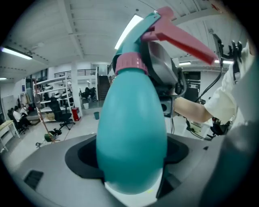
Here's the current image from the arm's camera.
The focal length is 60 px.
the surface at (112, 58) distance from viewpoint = 277.5 cm
